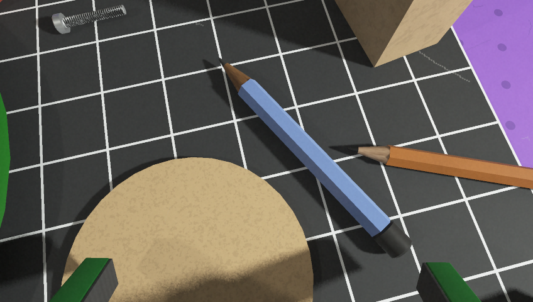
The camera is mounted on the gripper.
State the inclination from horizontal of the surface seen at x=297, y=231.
Roughly 0 deg
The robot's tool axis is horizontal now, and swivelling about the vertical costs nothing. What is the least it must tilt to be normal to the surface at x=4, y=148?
Roughly 88 deg
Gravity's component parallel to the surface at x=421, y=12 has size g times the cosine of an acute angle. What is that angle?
Roughly 0 deg
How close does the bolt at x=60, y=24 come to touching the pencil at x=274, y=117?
Roughly 0.057 m
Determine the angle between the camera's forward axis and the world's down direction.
Roughly 17 deg
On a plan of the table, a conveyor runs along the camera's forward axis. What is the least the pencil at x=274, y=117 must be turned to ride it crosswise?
Roughly 49 deg
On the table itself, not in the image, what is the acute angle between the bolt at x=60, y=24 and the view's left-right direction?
Roughly 15 deg
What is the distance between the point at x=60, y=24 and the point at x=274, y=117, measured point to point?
Roughly 0.118 m
